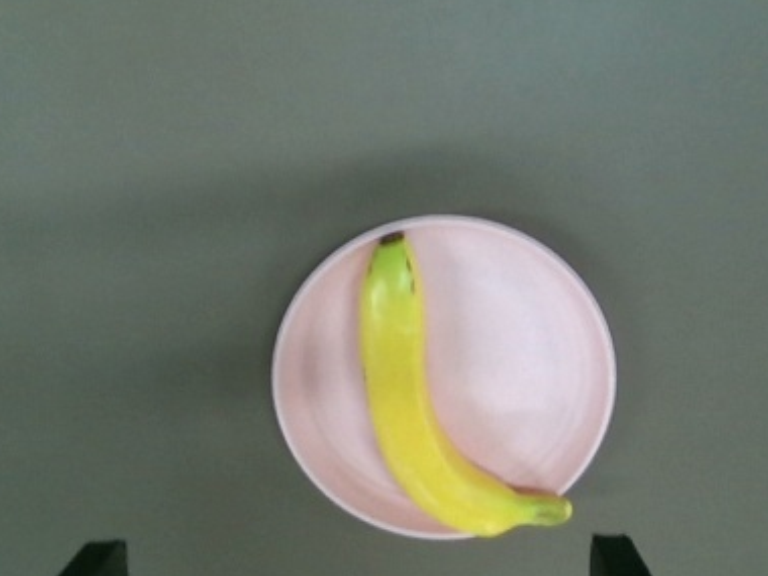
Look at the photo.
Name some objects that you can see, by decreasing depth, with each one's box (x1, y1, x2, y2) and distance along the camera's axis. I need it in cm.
pink plate: [273, 216, 616, 540], 46.2 cm
yellow banana: [360, 232, 572, 536], 45.2 cm

